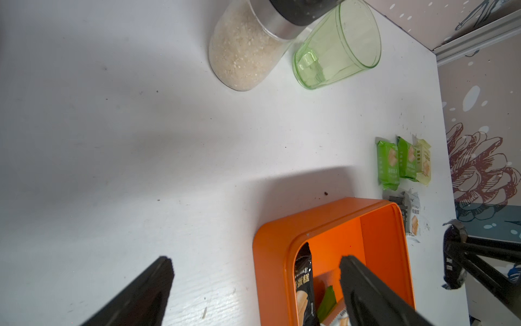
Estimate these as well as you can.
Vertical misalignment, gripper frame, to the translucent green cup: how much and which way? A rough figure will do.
Up 10 centimeters

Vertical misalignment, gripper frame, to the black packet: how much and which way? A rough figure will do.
Down 11 centimeters

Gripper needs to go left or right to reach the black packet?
Right

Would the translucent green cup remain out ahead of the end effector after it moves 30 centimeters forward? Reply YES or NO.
NO

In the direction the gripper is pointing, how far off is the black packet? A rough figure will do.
Roughly 3 centimeters

